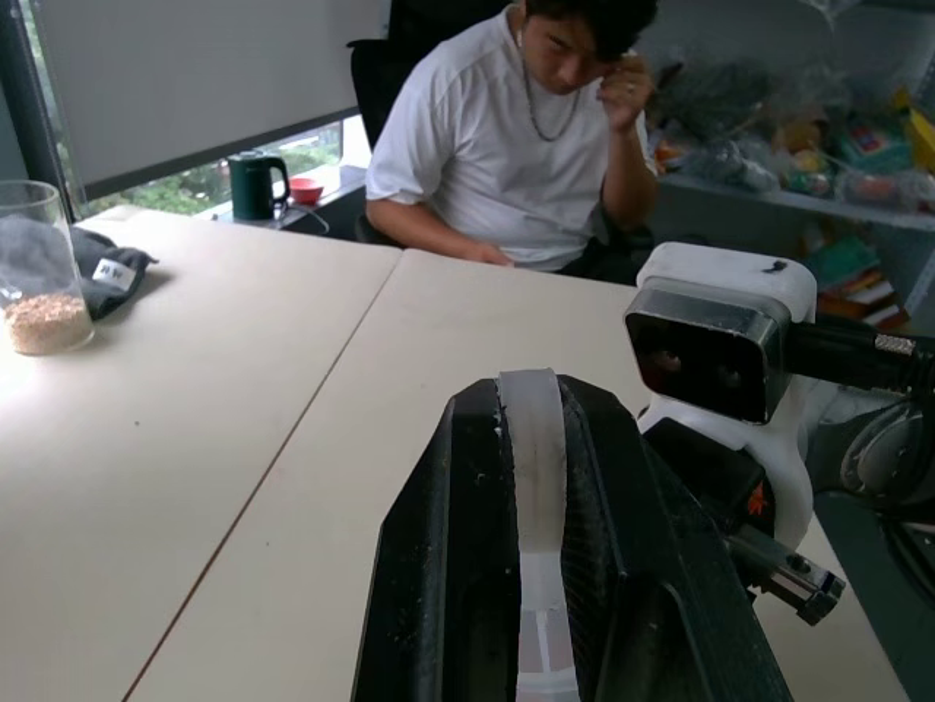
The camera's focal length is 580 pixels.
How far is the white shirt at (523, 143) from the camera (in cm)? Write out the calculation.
Actual size ≈ 38.9 cm
Opposite edges: (402, 89), (602, 178)
Apparent size = √((602 − 402)² + (178 − 89)²) = 219 px
Distance = focal length × actual size ÷ apparent size = 580 × 38.9 ÷ 219 = 103.0 cm
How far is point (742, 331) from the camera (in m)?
0.146
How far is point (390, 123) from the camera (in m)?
0.965
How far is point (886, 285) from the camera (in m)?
1.391
